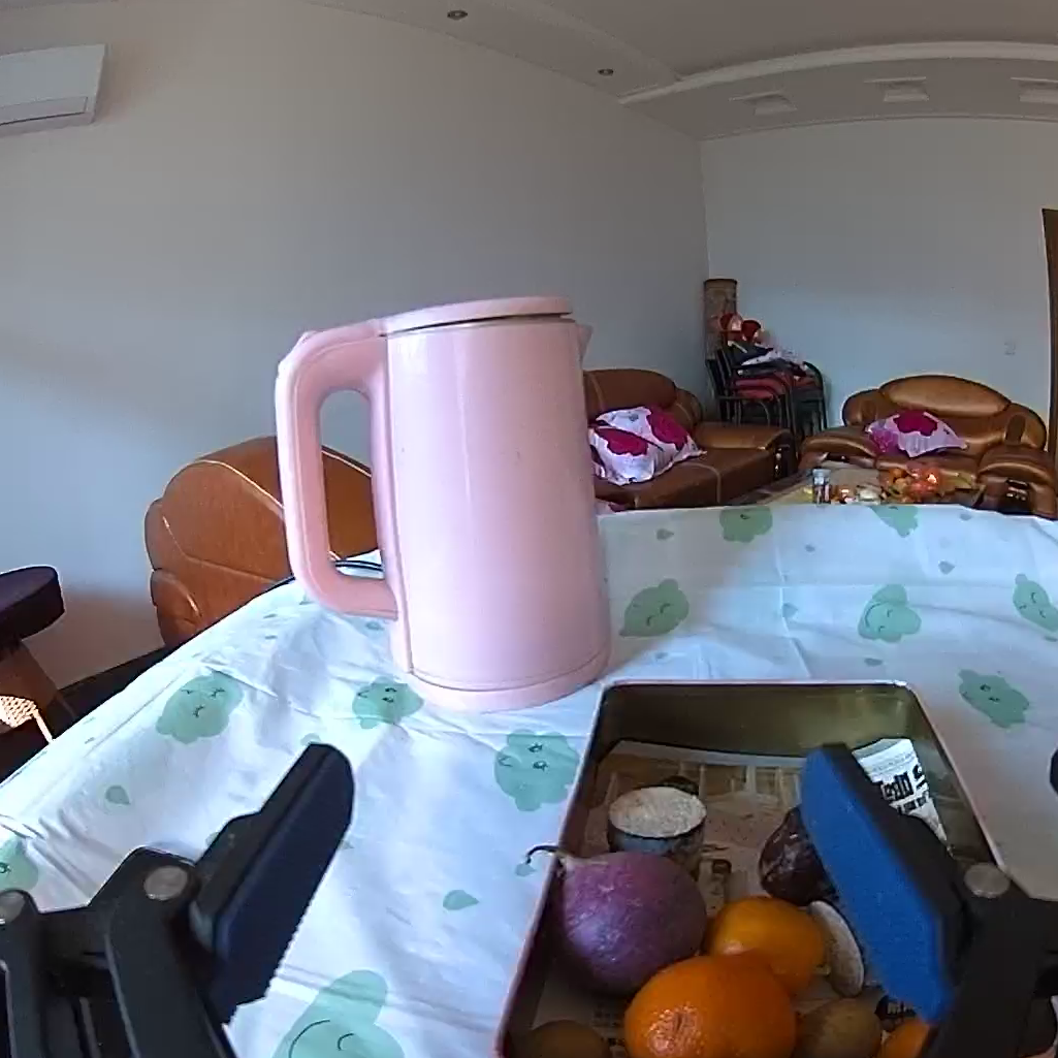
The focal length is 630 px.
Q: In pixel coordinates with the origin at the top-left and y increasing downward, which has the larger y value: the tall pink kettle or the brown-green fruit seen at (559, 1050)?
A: The brown-green fruit.
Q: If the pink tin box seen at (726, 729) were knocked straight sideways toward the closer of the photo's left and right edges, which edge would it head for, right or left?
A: Right.
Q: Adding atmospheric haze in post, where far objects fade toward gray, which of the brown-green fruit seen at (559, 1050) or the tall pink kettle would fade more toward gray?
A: The tall pink kettle.
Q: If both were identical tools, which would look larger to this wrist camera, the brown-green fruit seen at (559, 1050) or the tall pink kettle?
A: The brown-green fruit.
